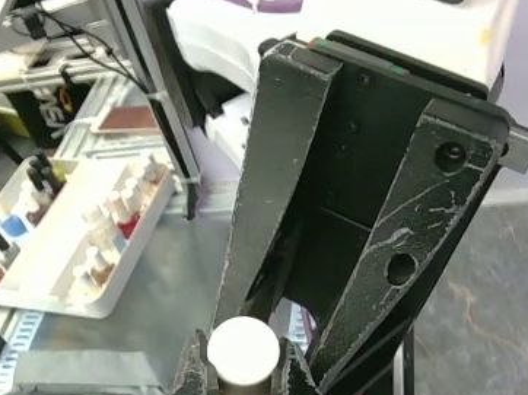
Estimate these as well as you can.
For a two-finger grasp, how wide is the white cap at pixel column 244, row 352? -> around 16 mm
